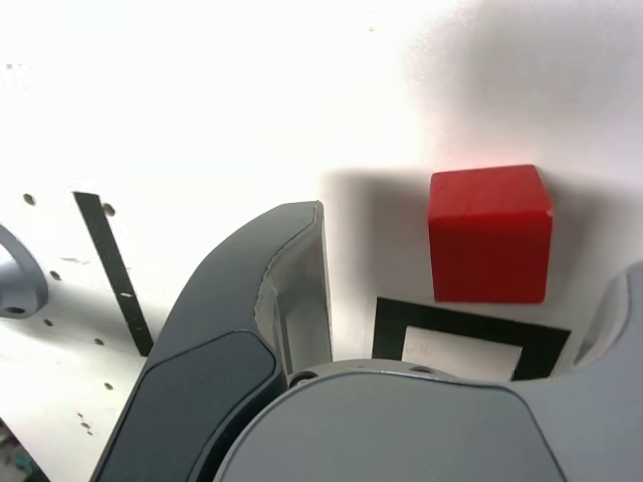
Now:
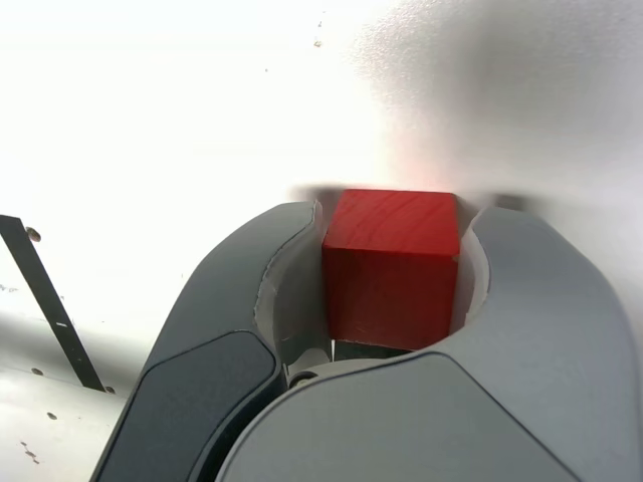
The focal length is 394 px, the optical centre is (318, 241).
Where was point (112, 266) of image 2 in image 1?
[176, 237]
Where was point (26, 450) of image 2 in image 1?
[82, 421]
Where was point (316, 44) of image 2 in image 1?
[370, 29]
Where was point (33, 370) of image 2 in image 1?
[95, 340]
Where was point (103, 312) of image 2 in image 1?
[165, 281]
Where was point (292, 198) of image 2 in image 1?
[344, 166]
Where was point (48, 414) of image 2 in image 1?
[106, 384]
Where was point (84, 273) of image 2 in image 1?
[151, 244]
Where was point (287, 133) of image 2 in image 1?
[342, 107]
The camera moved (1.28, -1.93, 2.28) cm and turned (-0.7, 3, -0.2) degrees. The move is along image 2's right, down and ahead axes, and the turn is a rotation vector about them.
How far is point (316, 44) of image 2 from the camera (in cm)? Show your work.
Same point in image 1: (370, 29)
Lens distortion: small
Corrected for the turn = (370, 29) rotated by (0.7, -3, 0.2) degrees = (350, 24)
Parallax in x = 350 - 316 = 34 px
Pixels from centre = 350 - 318 = 32 px
Depth = (focal length * move right - pixels from centre * move ahead) / parallax = (394 * 1.28 - 32 * 2.28) / 34 = (504.32 - 72.96) / 34 = 431.36 / 34 = 12.7 cm
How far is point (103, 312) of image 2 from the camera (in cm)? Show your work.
Same point in image 1: (165, 281)
Lens distortion: small
Corrected for the turn = (165, 281) rotated by (0.7, -3, 0.2) degrees = (141, 276)
Parallax in x = 141 - 103 = 38 px
Pixels from centre = 141 - 318 = -177 px
Depth = (focal length * move right - pixels from centre * move ahead) / parallax = (394 * 1.28 - (-177) * 2.28) / 38 = (504.32 - (-403.56)) / 38 = 907.88 / 38 = 23.9 cm
